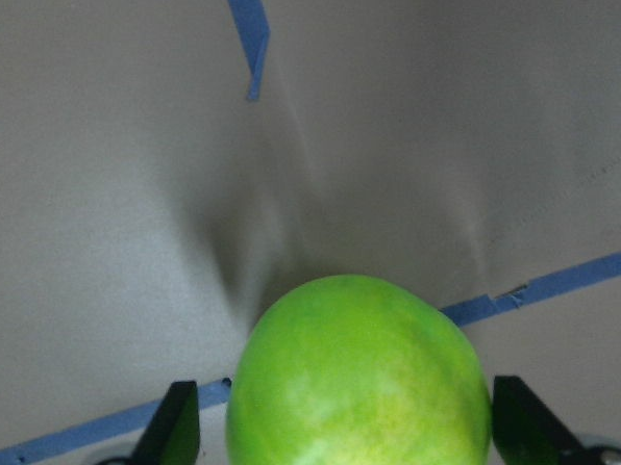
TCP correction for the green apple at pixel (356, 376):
right by 0.001 meters, up by 0.021 meters
